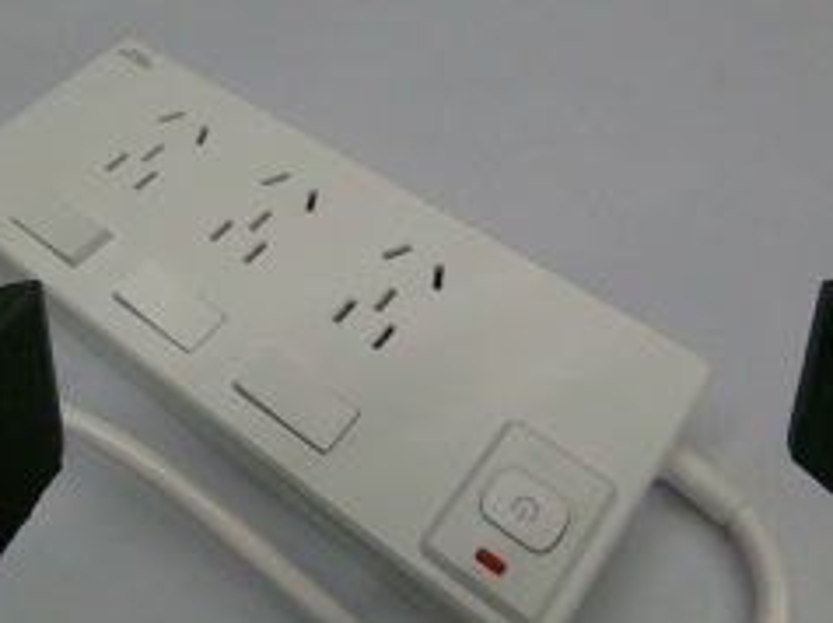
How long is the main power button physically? 1.9 cm
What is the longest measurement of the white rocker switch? 3.0 cm
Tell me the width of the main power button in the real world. 1.3 cm
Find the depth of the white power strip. 19.2 cm
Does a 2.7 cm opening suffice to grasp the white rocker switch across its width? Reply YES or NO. YES
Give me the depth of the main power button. 16.3 cm
